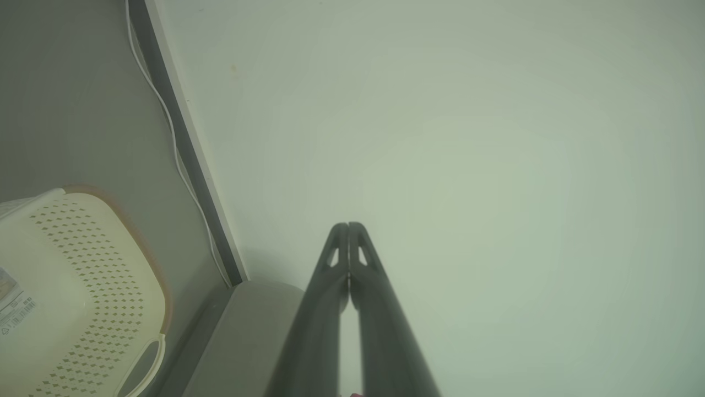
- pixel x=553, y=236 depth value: 77.8cm.
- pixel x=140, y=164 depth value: 58.9cm.
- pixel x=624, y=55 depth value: 55.1cm.
